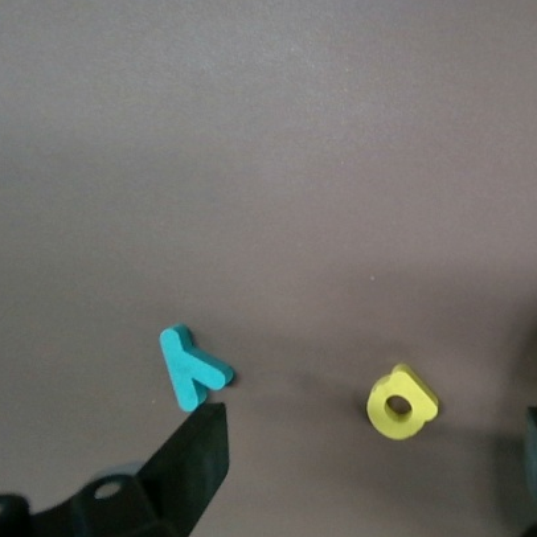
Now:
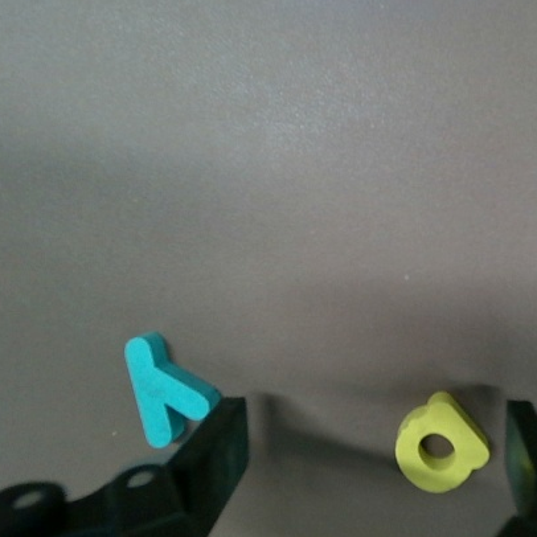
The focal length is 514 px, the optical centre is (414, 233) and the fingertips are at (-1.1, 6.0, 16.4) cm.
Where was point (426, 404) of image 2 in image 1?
[390, 373]
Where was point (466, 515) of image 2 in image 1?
[421, 457]
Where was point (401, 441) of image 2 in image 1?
[371, 401]
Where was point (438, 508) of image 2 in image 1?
[400, 451]
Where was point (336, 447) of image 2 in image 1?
[322, 406]
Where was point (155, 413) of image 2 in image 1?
[184, 385]
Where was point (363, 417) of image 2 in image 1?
[343, 383]
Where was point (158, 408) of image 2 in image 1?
[186, 381]
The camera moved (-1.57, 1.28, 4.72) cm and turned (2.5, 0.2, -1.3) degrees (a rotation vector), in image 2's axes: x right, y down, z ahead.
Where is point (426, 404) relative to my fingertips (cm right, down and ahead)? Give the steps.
Match in image 1: (390, 373)
Lens distortion: small
With the camera's turn undone = (390, 373) rotated by (-2.5, -0.2, 1.3) degrees = (384, 397)
Parallax in x = 384 − 426 = -42 px
Pixels from centre = 384 − 414 = -30 px
Depth = (focal length × move right − pixels from centre × move ahead) ÷ parallax = (514 × (-1.57) − (-30) × 4.72) ÷ (-42) = (-806.98 − (-141.6)) ÷ (-42) = -665.38 ÷ (-42) = 15.8 cm
Right of the camera = (x − centre x) × depth ÷ focal length = (426 − 414) × 15.8 ÷ 514 = 0.4 cm
Down from the camera = (y − centre y) × depth ÷ focal length = (404 − 233) × 15.8 ÷ 514 = 5.3 cm
From the fingertips = (right, down, depth) − fingertips = (0.4, 5.3, 15.8) − (-1.1, 6.0, 16.4) = (1.5, -0.7, -0.6) cm
Between the fingers? yes
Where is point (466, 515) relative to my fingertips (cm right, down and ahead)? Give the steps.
Match in image 1: (421, 457)
Lens distortion: small
With the camera's turn undone = (421, 457) rotated by (-2.5, -0.2, 1.3) degrees = (414, 484)
Parallax in x = 414 − 466 = -52 px
Pixels from centre = 414 − 414 = 0 px
Depth = (focal length × move right − pixels from centre × move ahead) ÷ parallax = (514 × (-1.57) − 0 × 4.72) ÷ (-52) = (-806.98 − 0) ÷ (-52) = -806.98 ÷ (-52) = 15.5 cm
Right of the camera = (x − centre x) × depth ÷ focal length = (466 − 414) × 15.5 ÷ 514 = 1.6 cm
Down from the camera = (y − centre y) × depth ÷ focal length = (515 − 233) × 15.5 ÷ 514 = 8.5 cm
From the fingertips = (right, down, depth) − fingertips = (1.6, 8.5, 15.5) − (-1.1, 6.0, 16.4) = (2.7, 2.5, -0.9) cm
Between the fingers? no
